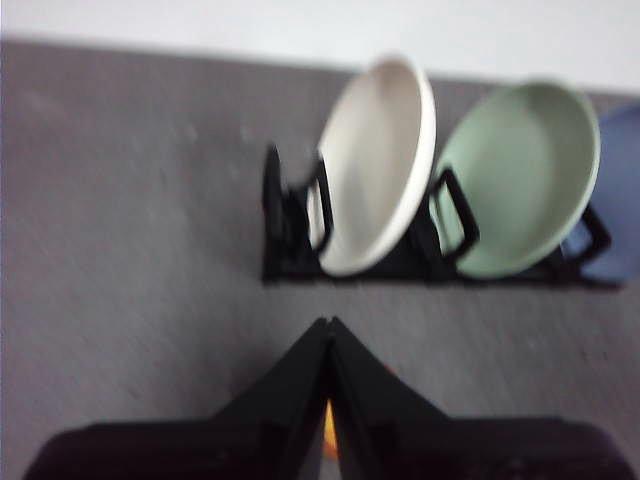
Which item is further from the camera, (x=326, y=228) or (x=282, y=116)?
(x=282, y=116)

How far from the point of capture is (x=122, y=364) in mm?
361

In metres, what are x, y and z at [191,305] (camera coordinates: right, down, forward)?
(-0.121, 0.058, 0.405)

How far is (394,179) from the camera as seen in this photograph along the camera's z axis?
1.226ft

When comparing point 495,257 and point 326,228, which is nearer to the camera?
point 326,228

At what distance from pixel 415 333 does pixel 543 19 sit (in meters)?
0.564

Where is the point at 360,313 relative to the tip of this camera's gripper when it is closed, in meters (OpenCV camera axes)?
(0.030, 0.040, 0.308)

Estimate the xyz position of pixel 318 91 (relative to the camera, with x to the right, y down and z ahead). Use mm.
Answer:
(-13, -218, 664)

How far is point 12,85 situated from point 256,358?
1.510 feet

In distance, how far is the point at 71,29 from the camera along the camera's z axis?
620 millimetres

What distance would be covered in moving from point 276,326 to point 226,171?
0.206 m

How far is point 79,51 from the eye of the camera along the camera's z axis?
61.7 centimetres

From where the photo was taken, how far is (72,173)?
0.476 m

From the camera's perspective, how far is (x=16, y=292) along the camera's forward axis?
0.383 metres

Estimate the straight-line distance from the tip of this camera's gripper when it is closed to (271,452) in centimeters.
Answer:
6.0

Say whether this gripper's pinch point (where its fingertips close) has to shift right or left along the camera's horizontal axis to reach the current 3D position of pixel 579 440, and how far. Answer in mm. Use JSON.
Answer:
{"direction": "right", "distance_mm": 28}

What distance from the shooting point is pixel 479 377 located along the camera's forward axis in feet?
1.339

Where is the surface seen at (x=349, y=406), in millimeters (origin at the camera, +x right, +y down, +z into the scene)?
(4, 32, 88)

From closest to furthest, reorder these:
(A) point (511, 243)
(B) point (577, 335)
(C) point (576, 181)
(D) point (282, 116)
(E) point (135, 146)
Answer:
(C) point (576, 181), (A) point (511, 243), (B) point (577, 335), (E) point (135, 146), (D) point (282, 116)

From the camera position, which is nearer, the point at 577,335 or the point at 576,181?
the point at 576,181

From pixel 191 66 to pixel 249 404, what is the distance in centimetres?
65.1

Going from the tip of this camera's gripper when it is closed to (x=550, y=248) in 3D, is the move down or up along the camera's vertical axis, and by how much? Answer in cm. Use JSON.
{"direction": "up", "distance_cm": 2.3}

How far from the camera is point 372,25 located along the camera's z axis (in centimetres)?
67.6

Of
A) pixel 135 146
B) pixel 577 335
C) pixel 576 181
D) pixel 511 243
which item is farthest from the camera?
pixel 135 146

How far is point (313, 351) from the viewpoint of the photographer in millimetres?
106

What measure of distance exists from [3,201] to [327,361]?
0.458 meters

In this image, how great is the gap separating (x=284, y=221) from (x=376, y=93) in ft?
0.506
